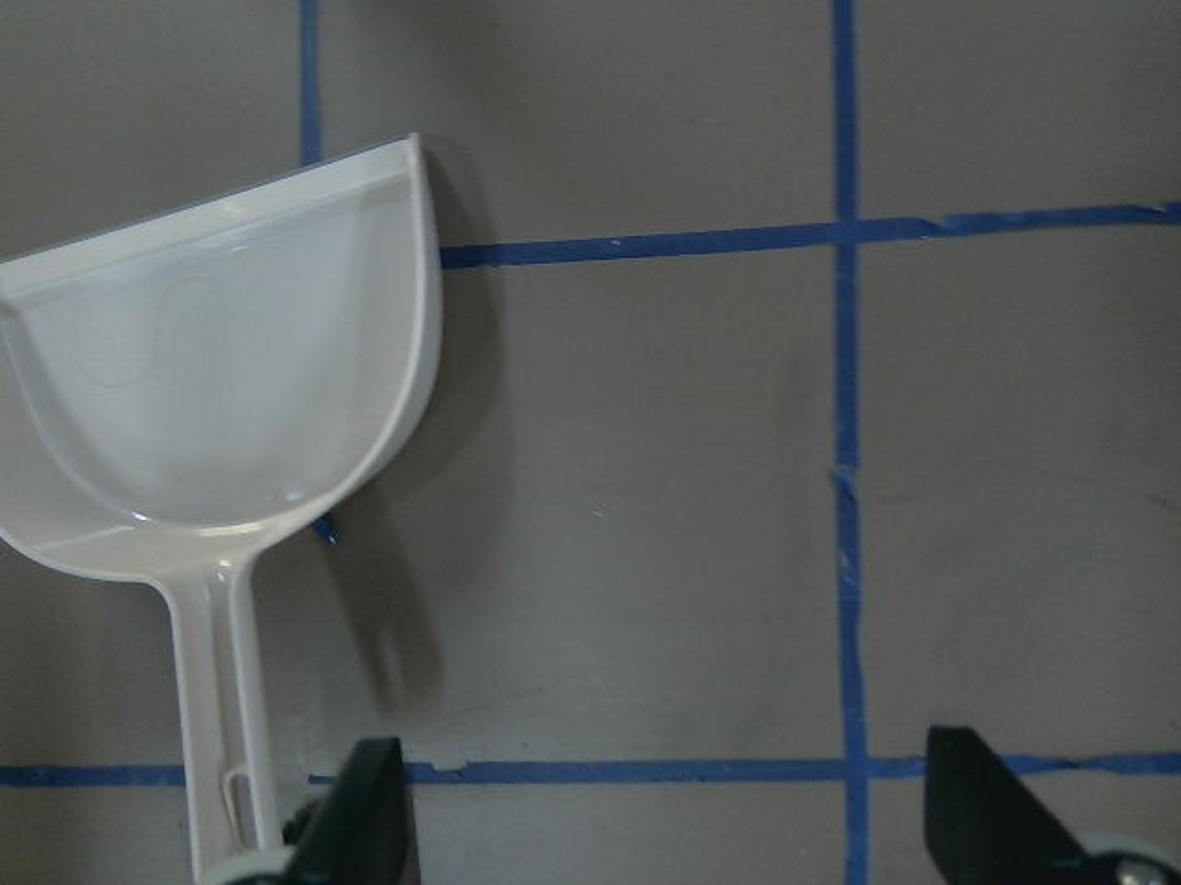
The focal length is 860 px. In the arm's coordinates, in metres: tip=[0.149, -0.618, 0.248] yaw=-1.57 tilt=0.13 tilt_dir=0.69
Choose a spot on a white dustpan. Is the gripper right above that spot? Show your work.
White dustpan: pixel (224, 388)
Where the gripper would land: (665, 557)
Error right in the image ~ -0.213 m
Error up in the image ~ 0.085 m
Image right, in the arm's axes = (cos(yaw), sin(yaw)) = (cos(-1.57), sin(-1.57)) = (0.001, -1.000)
Image up, in the arm's axes = (-sin(yaw), cos(yaw)) = (1.000, 0.001)
Move = error right * image right + error up * image up = -0.213 * (0.001, -1.000) + 0.085 * (1.000, 0.001) = (0.085, 0.213) m
Goal = tip + move = (0.149, -0.618) + (0.085, 0.213) = (0.234, -0.405) m
Length of the move = sqrt(0.085**2 + 0.213**2) = 0.229 m
Lined up (within 0.02 m)? 0.229 >= 0.02, so no
